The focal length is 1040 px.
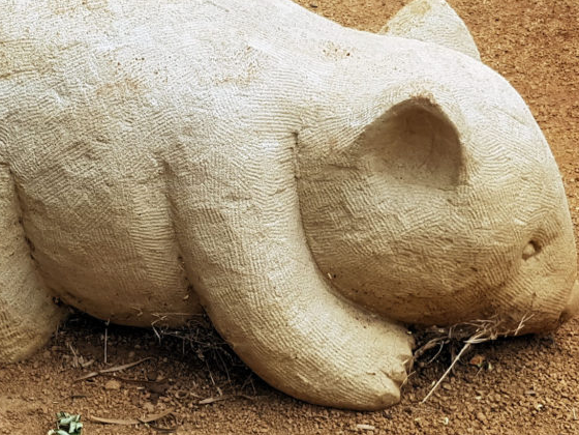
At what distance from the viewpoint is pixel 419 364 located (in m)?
3.94

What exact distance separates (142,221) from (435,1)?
5.07 feet

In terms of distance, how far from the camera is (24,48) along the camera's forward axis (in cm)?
341

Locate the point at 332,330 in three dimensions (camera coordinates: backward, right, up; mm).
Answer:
(-3569, 143, -382)

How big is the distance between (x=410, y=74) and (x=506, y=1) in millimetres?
3497

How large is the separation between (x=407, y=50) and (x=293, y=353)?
1.13 m

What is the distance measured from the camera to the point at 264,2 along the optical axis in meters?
3.76

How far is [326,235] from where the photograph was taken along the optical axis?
349 cm

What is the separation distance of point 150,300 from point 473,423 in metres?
1.22

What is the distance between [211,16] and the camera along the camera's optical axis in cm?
355

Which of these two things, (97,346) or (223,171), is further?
(97,346)

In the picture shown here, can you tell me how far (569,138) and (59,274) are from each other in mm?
2959

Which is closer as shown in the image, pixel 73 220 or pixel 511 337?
pixel 73 220

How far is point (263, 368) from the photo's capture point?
3.61 meters

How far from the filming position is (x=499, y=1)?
674 centimetres

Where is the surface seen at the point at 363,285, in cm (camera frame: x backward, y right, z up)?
(-358, 25, -23)

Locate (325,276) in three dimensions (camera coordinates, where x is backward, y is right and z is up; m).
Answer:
(-3.59, 0.12, -0.20)

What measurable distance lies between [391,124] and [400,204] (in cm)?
27

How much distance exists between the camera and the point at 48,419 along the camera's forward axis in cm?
369

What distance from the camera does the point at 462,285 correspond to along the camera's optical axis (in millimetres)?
3584
